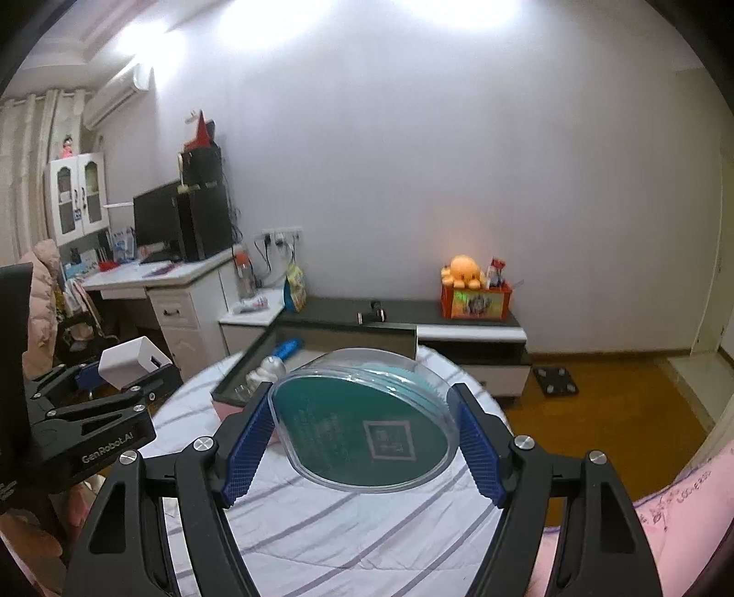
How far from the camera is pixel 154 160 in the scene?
4.381 feet

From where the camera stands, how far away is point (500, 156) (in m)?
1.11

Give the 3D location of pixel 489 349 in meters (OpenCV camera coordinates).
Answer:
(0.582, 0.157, 1.185)

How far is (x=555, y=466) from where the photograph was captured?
2.47 inches

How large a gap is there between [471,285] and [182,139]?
189.1 centimetres

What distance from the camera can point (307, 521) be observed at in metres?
0.24

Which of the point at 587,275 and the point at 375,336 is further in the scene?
the point at 587,275

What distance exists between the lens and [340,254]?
1.46 meters

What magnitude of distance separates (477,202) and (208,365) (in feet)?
5.13

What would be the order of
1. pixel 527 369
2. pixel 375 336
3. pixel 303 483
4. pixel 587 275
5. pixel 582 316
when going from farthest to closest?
pixel 582 316 > pixel 587 275 > pixel 527 369 > pixel 375 336 > pixel 303 483

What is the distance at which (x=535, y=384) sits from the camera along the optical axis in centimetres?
136.3

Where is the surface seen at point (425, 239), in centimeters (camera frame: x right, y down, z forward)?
(32.2, -38.0, 136.0)

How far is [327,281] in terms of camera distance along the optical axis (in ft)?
5.04

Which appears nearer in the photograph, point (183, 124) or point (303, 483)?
point (303, 483)

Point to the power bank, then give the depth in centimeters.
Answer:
(133,361), 13.9 centimeters

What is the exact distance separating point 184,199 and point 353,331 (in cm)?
116.3

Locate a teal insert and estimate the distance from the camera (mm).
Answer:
(367,425), 94 mm

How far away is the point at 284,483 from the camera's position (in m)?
0.29

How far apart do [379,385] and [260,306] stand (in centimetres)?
137.5
